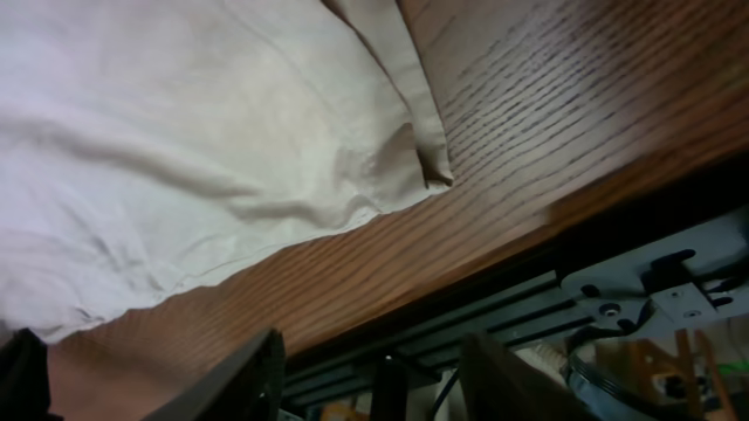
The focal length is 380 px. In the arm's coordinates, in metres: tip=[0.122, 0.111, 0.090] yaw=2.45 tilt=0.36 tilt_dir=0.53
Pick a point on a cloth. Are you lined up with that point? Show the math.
Cloth: at (222, 126)
Spot straight below the gripper: (401, 132)
Gap right in the image: about -0.084 m
Gap up in the image: about -0.005 m
Image right, in the arm's axes = (cos(yaw), sin(yaw)) = (cos(2.45), sin(2.45)) = (-0.770, 0.638)
Image up, in the arm's axes = (-sin(yaw), cos(yaw)) = (-0.638, -0.770)
Move = gap right * image right + gap up * image up = -0.084 * (-0.770, 0.638) + (-0.005) * (-0.638, -0.770) = (0.068, -0.050) m
New position = tip + move = (0.122, 0.111) + (0.068, -0.050) = (0.190, 0.061) m
Distance to move = sqrt(0.068^2 + (-0.050)^2) = 0.084 m
Lined up (within 0.02 m)? 0.084 >= 0.02, so no
